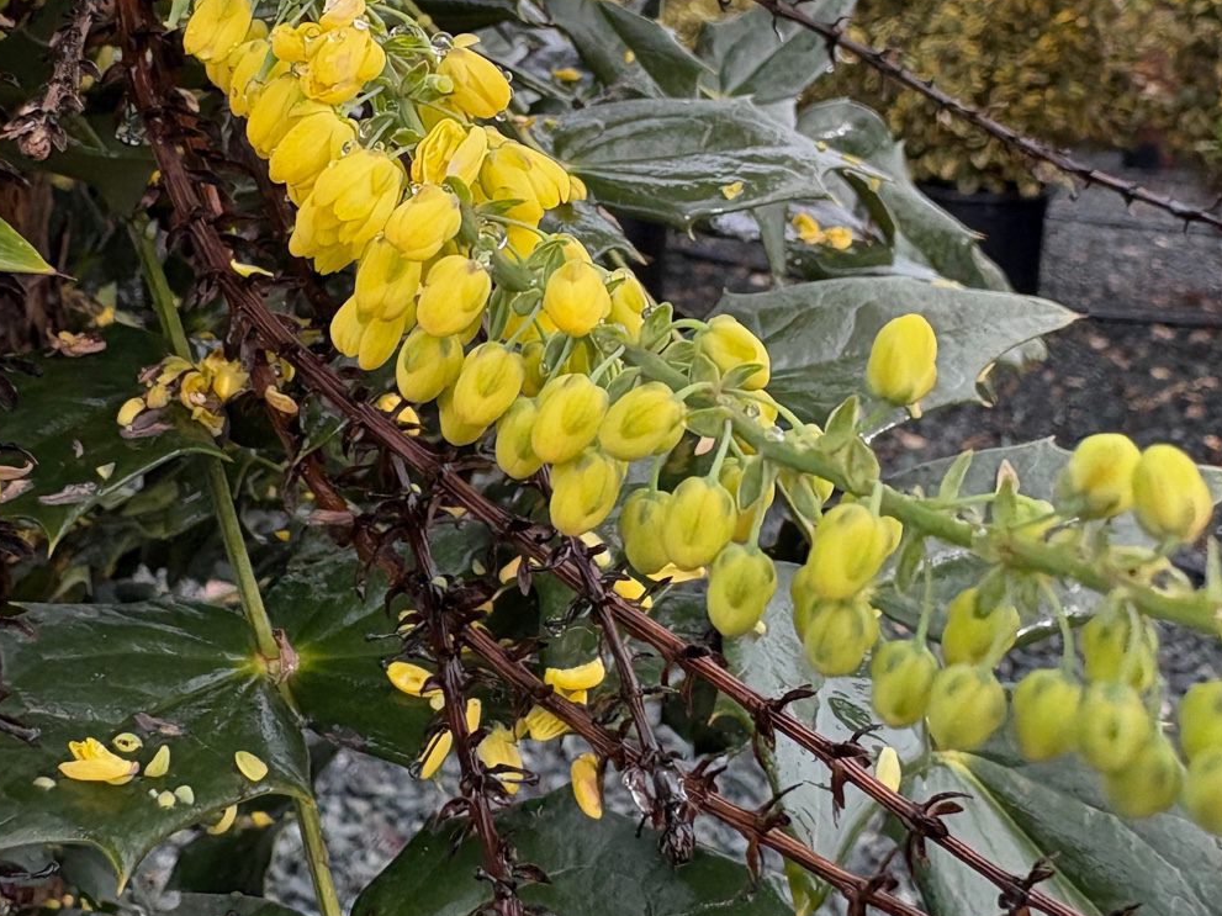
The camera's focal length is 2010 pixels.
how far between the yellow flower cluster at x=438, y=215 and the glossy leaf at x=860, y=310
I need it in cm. 14.0
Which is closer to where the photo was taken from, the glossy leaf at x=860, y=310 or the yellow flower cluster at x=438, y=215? yellow flower cluster
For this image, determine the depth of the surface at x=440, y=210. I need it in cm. 22.2
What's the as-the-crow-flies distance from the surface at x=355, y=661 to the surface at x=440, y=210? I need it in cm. 12.7
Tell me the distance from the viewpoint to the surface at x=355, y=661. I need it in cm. 32.5
